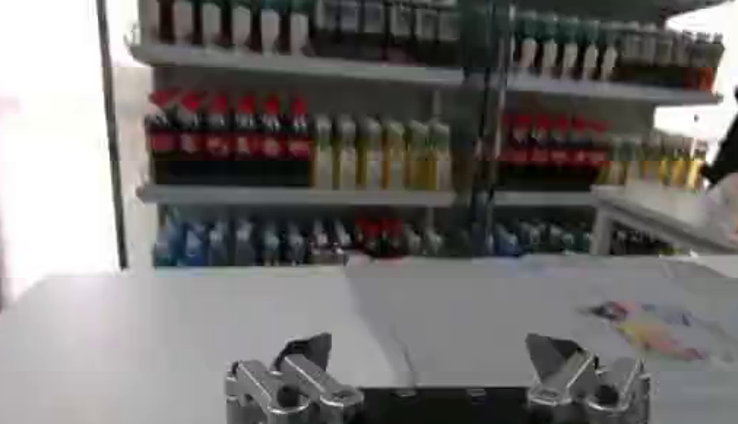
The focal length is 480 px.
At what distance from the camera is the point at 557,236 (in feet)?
5.202

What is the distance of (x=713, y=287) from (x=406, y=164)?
0.917m

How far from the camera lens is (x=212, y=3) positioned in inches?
50.23

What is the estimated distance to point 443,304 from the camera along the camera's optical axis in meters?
0.567

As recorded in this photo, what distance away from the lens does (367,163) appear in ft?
4.656

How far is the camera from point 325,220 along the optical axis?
1.616 metres

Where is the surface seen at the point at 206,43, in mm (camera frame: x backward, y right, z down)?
(-1298, -420, -439)

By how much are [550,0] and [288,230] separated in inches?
47.21

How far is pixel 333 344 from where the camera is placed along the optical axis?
1.559 ft

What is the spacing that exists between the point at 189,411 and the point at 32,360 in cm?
16.7

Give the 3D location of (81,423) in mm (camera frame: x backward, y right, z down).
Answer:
(-358, -208, 153)

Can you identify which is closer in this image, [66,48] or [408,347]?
[408,347]

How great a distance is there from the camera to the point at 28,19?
173.1 cm

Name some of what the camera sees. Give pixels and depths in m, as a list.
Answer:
- shirt [548,316]: 0.548 m

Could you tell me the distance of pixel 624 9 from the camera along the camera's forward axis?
1710mm

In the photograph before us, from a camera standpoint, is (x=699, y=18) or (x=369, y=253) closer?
(x=369, y=253)

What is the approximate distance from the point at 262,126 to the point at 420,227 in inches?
23.87

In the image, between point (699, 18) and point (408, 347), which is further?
point (699, 18)
